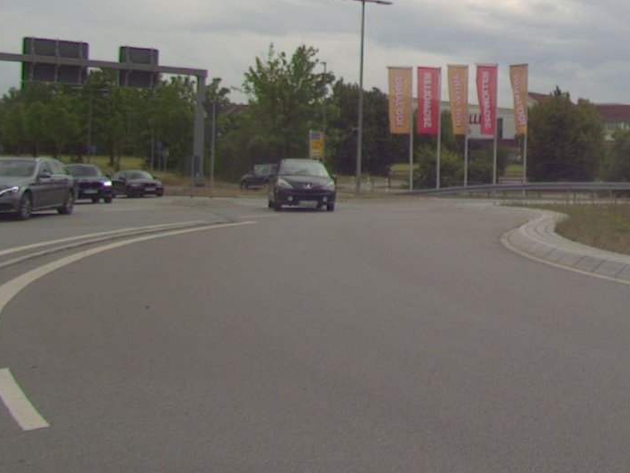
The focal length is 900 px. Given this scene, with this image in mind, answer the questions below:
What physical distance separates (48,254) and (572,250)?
26.2 ft

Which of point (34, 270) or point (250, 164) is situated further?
point (250, 164)

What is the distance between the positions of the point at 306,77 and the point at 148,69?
1881 centimetres

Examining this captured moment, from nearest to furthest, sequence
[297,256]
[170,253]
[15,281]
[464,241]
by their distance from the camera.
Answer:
[15,281] → [297,256] → [170,253] → [464,241]

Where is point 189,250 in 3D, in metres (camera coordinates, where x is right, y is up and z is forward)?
(-1.94, -0.18, 15.42)

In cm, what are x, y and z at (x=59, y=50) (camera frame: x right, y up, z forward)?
(-1251, 920, 4825)

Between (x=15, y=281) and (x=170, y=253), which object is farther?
(x=170, y=253)

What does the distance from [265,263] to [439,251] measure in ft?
9.46

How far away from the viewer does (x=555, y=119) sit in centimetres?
7417

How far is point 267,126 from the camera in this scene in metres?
69.2

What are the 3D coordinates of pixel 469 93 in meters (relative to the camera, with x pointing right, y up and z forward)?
(9.20, 8.29, 53.22)

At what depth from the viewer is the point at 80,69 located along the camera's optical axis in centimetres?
4809

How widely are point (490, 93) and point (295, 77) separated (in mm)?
19658

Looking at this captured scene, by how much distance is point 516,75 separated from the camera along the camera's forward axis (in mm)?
49954

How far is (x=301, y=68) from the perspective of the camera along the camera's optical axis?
221ft

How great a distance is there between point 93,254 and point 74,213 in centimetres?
1116

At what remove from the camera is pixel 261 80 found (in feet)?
227

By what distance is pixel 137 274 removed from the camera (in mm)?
12134

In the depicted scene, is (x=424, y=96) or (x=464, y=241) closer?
(x=464, y=241)

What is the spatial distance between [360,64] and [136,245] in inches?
852

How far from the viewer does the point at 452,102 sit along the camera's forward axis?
5260 cm

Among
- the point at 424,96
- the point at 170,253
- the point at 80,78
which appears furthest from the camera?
the point at 424,96

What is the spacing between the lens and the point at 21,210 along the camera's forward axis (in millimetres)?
22571
